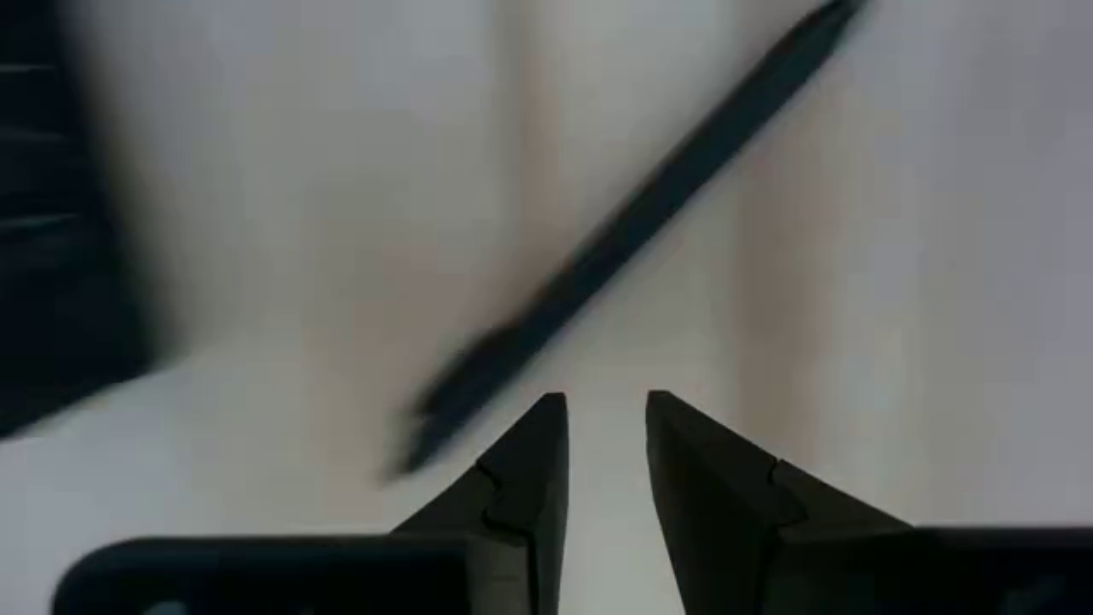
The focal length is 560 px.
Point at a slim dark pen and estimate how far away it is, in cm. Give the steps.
Position in the image: (632, 224)
Opposite edges: (611, 215), (642, 247)
Apparent size = sqrt((642 - 611)**2 + (247 - 215)**2) = 45 px
Physical size ~ 1.0 cm
Depth = focal length * physical size / apparent size = 560 * 1.0 / 45 = 12.4 cm
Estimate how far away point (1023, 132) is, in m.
0.122
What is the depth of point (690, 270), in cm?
13.2
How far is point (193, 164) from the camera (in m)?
0.127
